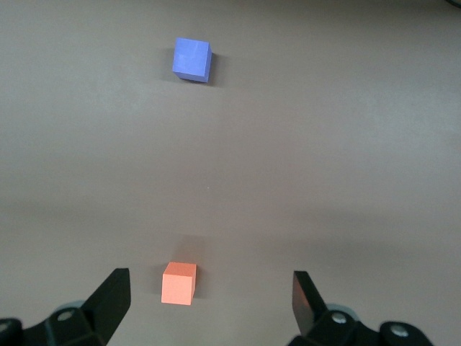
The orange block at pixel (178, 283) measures 7 centimeters across.
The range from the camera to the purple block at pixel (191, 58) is 51 centimeters.
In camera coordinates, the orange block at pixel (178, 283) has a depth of 57 centimeters.
